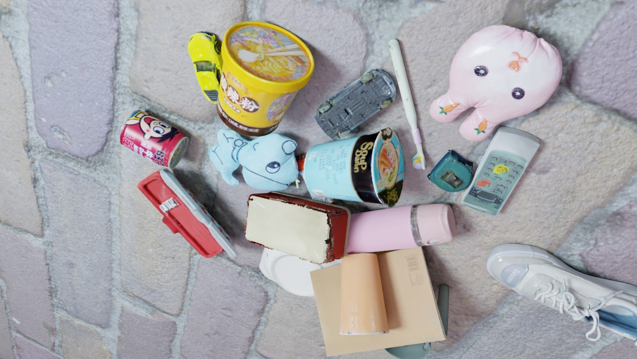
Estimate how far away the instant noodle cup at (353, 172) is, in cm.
65.8
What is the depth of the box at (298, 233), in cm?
72.2
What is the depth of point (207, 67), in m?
0.652
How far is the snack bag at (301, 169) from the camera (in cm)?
73.3
